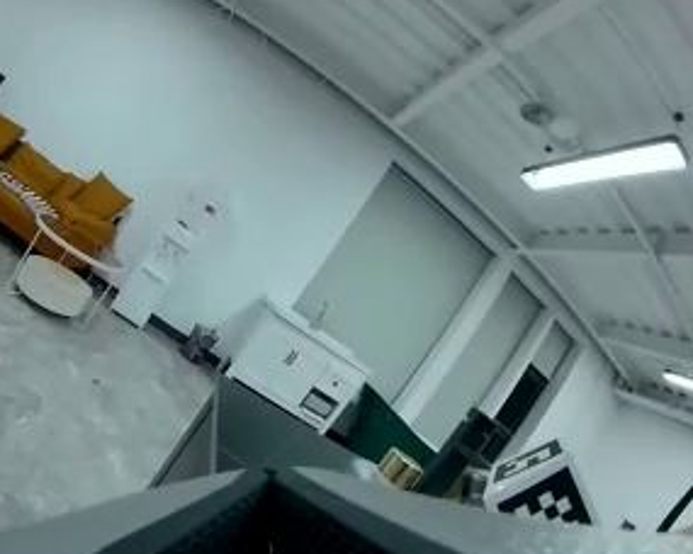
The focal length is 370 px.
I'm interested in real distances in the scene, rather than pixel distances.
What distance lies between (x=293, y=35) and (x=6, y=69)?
273.4cm

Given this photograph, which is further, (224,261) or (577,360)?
(577,360)

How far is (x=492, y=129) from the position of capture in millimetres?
2925

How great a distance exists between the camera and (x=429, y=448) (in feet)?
9.03

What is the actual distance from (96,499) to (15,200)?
2.31 meters

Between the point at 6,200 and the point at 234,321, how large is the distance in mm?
2111

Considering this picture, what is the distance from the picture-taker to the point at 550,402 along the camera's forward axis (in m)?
4.49

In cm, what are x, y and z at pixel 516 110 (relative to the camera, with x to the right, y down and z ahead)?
(128.0, -121.1, 257.0)

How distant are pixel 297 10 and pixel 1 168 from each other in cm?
284.9

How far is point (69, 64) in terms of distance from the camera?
8.137 feet

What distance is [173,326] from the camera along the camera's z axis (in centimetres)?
295.4

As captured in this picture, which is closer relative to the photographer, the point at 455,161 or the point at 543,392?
the point at 455,161

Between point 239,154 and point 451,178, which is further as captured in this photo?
point 451,178

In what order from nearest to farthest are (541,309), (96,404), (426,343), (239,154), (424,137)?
(96,404) < (239,154) < (424,137) < (426,343) < (541,309)

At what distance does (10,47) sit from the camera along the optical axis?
2.24m

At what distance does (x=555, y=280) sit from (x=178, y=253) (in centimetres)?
402.6

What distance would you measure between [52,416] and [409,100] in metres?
3.47

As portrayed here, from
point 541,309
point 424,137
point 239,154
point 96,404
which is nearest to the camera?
point 96,404

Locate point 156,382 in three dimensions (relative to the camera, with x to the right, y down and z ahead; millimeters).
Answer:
(-1153, 661, 2010)

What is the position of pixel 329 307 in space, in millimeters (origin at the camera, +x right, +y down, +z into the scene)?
(-157, 290, 3513)

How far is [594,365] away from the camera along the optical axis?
473.9cm

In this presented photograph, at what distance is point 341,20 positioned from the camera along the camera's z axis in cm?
267.9

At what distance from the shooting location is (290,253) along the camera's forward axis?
10.741 feet
